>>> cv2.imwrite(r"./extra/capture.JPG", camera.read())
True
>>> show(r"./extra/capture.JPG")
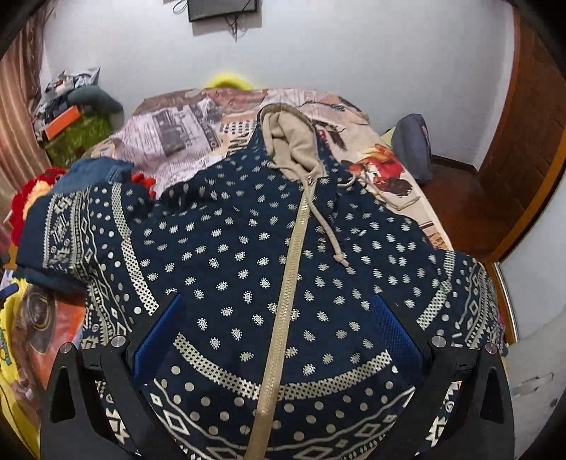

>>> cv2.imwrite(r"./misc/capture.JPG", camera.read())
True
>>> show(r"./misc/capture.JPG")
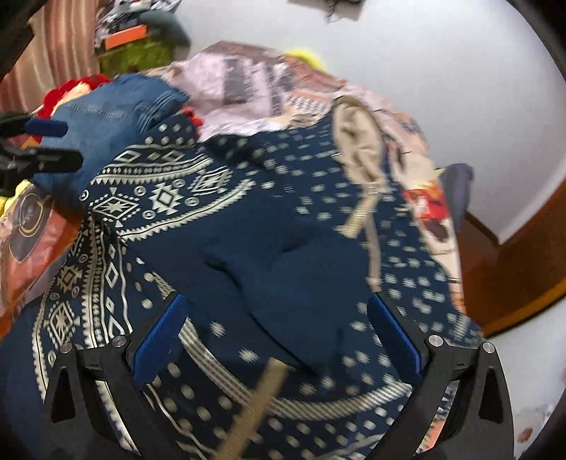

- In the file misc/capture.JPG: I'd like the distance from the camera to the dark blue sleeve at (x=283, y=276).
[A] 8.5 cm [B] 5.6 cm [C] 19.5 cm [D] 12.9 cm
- C
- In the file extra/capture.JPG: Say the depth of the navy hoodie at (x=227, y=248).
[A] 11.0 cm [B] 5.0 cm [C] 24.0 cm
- C
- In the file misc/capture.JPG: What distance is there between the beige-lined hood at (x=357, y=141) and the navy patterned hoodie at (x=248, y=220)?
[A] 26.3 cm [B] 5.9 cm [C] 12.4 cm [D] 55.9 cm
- A
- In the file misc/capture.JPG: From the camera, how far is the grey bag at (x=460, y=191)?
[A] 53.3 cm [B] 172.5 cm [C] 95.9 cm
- C
